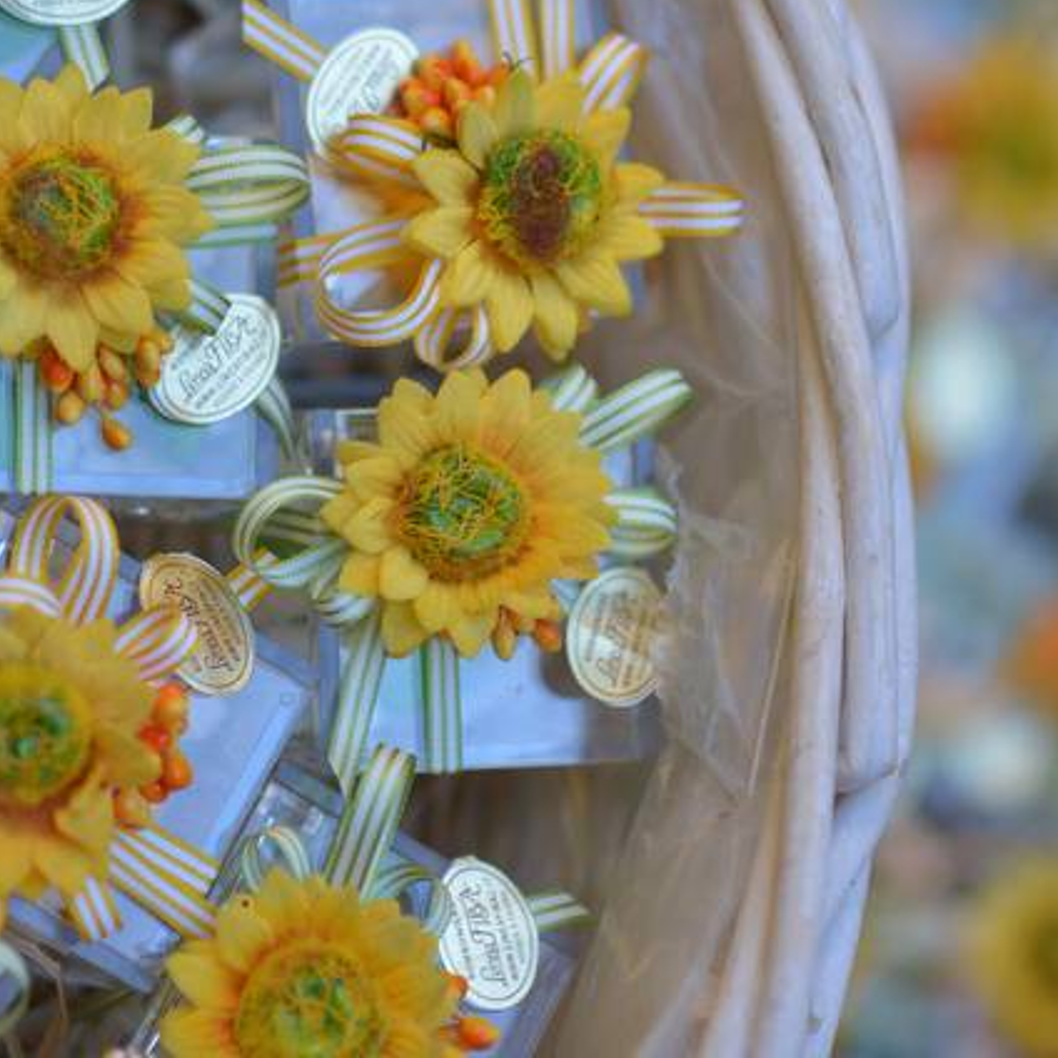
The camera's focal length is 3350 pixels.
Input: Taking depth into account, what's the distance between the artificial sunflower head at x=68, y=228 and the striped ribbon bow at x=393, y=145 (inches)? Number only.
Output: 2.2
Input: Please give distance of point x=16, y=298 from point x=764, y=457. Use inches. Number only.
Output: 4.8
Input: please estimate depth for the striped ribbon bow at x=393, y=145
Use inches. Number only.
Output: 19.8
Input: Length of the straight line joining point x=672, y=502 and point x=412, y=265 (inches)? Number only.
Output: 2.4
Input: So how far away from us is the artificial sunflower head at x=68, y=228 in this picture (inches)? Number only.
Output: 18.8
